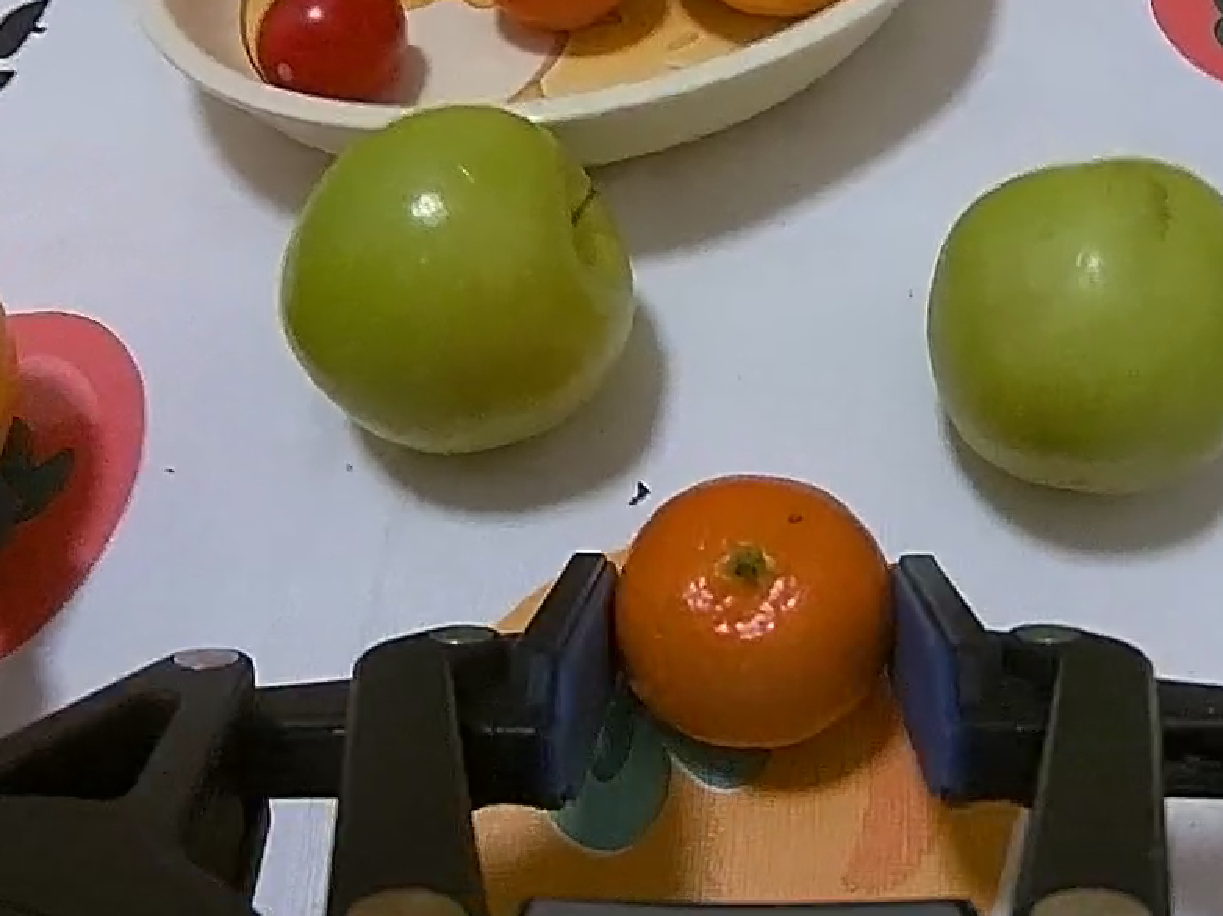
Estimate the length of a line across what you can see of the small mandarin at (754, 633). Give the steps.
True span ≈ 3.3 cm
Opposite edges: (754, 475), (754, 751)
Span in the image = 751 - 475 = 276 px
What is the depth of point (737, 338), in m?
0.21
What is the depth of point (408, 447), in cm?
18.0
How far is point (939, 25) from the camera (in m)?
0.26
